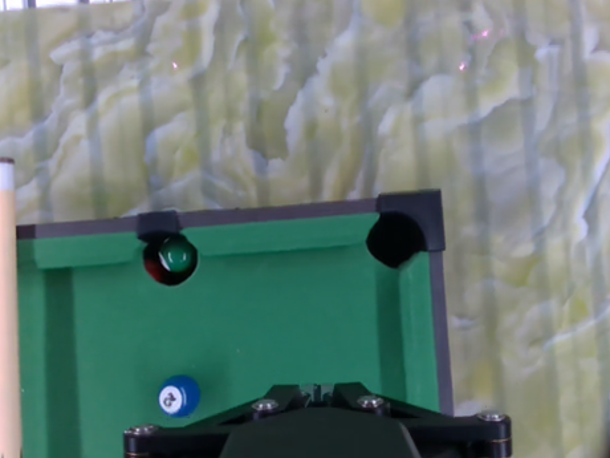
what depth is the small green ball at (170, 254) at Close to 15.2 inches.
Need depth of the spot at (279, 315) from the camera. Its depth is about 14.9 inches.
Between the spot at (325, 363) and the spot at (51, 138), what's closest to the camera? the spot at (325, 363)
